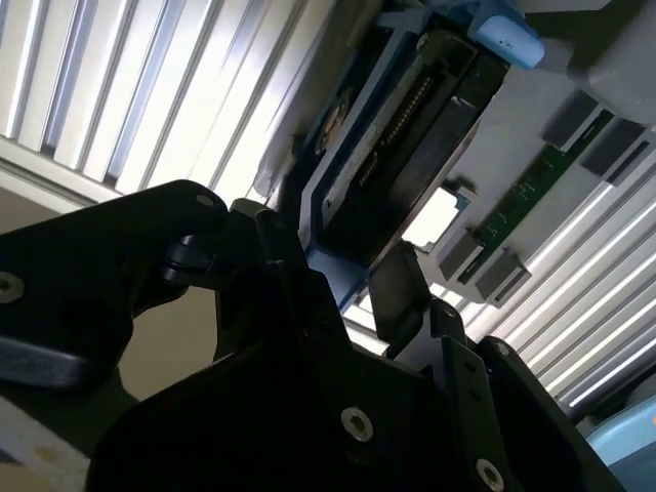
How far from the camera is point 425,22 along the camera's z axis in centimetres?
11.0

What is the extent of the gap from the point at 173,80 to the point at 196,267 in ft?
0.614

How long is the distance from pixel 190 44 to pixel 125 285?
0.202 metres

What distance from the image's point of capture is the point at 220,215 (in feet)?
0.345

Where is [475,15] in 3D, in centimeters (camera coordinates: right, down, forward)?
(3.3, -5.0, 8.9)

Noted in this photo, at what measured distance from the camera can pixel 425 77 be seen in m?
0.100

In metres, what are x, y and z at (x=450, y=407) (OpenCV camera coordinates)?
(0.024, 0.032, 0.079)

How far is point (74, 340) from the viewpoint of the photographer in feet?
0.201

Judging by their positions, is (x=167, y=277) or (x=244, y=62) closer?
(x=167, y=277)

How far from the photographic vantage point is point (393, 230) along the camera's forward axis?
4.70 inches

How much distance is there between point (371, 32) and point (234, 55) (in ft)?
0.283

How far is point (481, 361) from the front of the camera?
98mm

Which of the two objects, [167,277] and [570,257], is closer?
[167,277]

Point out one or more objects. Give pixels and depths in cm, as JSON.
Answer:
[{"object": "disk", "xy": [410, 133], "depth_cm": 10.5}]

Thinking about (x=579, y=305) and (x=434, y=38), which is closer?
(x=434, y=38)

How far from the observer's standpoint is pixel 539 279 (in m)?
0.318

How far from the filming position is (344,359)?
0.078 m

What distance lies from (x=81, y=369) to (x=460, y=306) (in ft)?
1.016
